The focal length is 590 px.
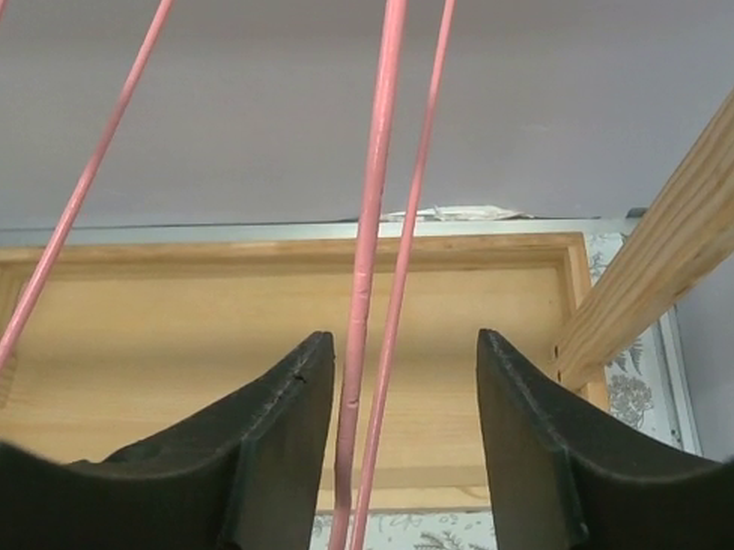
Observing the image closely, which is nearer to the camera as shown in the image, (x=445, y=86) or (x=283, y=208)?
(x=445, y=86)

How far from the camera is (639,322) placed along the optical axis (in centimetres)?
33.8

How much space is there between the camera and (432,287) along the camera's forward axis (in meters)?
0.573

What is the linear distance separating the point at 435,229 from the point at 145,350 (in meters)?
0.305

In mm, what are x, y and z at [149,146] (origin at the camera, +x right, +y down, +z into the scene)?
(-192, -114, 535)

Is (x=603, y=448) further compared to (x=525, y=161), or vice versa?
(x=525, y=161)

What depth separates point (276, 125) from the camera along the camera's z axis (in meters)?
0.505

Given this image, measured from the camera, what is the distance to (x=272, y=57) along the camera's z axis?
43.8 cm

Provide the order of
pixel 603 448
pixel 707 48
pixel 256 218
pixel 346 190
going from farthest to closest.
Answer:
pixel 256 218 → pixel 346 190 → pixel 707 48 → pixel 603 448

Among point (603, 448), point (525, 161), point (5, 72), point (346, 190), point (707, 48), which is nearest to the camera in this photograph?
point (603, 448)

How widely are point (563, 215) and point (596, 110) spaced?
163 mm

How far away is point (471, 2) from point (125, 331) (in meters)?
0.428

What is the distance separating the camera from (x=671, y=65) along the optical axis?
0.427 metres

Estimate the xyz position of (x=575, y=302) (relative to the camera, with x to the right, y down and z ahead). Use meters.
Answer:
(0.182, 0.024, 0.504)

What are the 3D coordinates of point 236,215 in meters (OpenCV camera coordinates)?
(-0.136, -0.063, 0.632)

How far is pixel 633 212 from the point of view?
1.996 ft

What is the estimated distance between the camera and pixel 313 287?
0.584 meters

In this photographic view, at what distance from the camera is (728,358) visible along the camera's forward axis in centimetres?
48.1

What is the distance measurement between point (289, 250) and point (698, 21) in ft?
1.240

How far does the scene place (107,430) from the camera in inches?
21.41

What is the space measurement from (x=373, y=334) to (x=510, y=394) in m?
0.463

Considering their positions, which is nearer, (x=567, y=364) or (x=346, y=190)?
(x=567, y=364)

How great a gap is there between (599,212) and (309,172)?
1.010 ft
